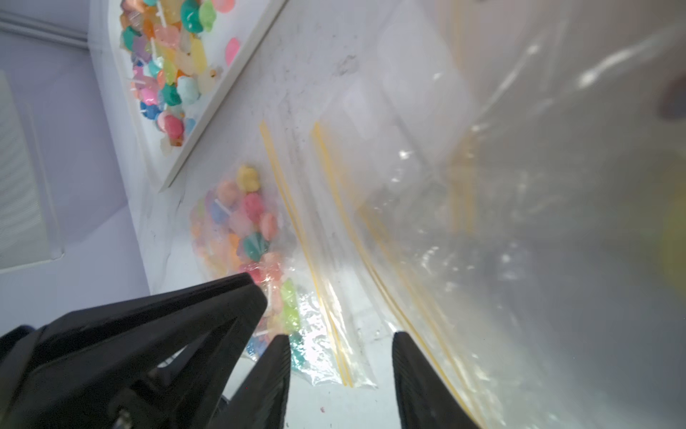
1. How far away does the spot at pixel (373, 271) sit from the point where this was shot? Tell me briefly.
In this image, the depth of the spot at pixel (373, 271) is roughly 5.5 in.
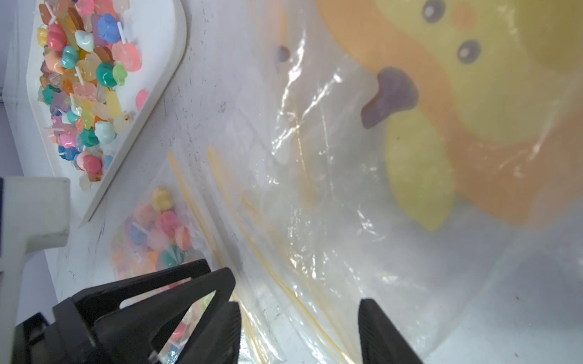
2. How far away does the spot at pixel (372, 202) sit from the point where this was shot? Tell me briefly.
In this image, the depth of the spot at pixel (372, 202) is roughly 5.0 in.
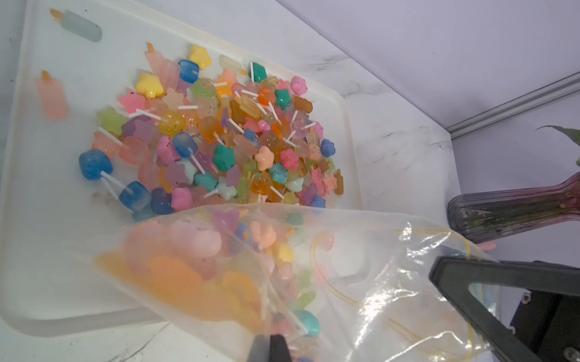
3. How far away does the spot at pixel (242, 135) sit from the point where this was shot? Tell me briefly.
In this image, the depth of the spot at pixel (242, 135) is roughly 10.5 in.
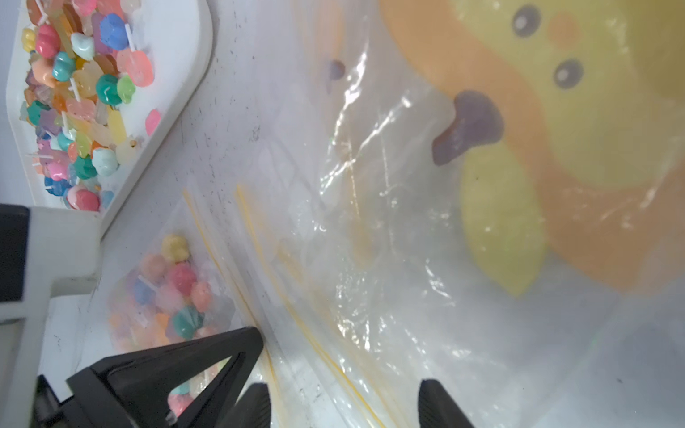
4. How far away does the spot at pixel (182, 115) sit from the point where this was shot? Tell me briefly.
In this image, the depth of the spot at pixel (182, 115) is roughly 8.7 in.
